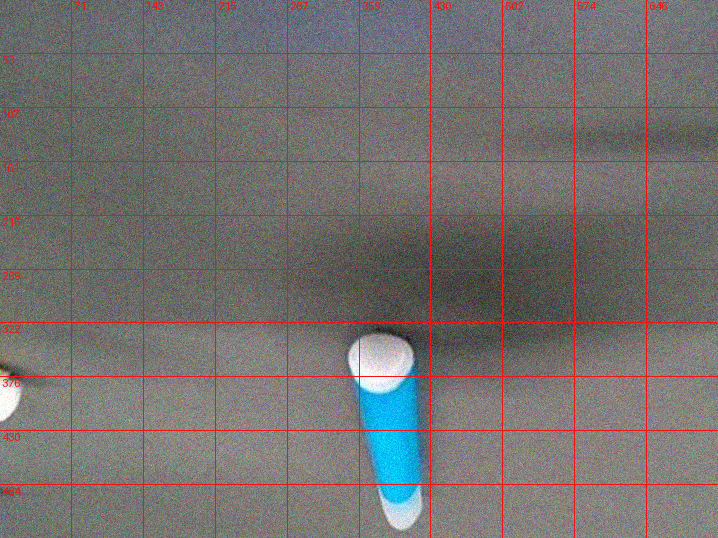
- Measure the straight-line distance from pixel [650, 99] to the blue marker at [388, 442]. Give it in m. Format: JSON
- {"answer_m": 0.120}
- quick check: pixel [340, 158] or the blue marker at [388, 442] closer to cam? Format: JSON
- {"answer": "pixel [340, 158]"}
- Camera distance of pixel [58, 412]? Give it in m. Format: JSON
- {"answer_m": 0.234}
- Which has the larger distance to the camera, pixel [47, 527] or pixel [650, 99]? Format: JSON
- {"answer": "pixel [47, 527]"}
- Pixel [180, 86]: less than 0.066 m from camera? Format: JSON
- {"answer": false}
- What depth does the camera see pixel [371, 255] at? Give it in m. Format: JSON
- {"answer_m": 0.146}
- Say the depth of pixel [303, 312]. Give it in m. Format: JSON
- {"answer_m": 0.167}
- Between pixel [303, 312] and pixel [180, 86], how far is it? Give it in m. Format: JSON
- {"answer_m": 0.065}
